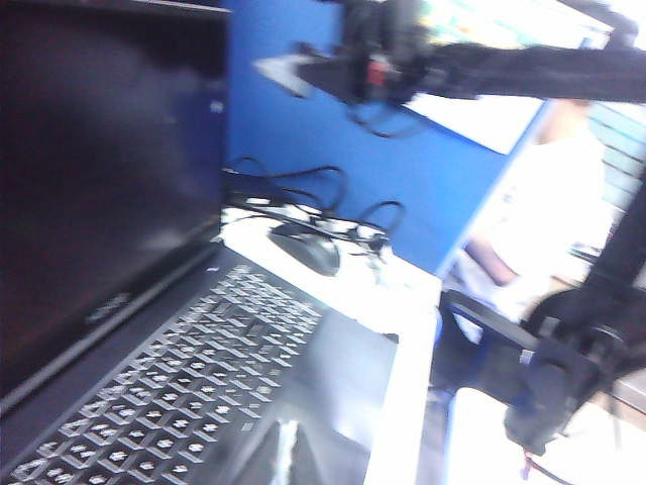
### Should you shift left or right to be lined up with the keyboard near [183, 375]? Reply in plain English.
Left, no doubt.

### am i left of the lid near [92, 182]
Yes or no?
no

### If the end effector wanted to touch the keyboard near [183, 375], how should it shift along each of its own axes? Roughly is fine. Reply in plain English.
Shift 11 cm left, 18 cm down and 19 cm forward.

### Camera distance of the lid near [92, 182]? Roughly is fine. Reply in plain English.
31 cm from the camera.

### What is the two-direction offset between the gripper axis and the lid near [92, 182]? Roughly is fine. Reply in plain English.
Aligning the claw with the lid near [92, 182] in the gripper frame takes 15 cm left and 3 cm down.

